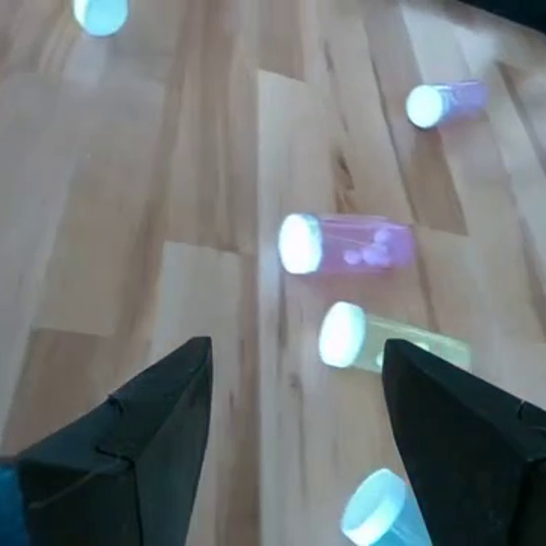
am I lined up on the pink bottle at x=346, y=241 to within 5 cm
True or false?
True.
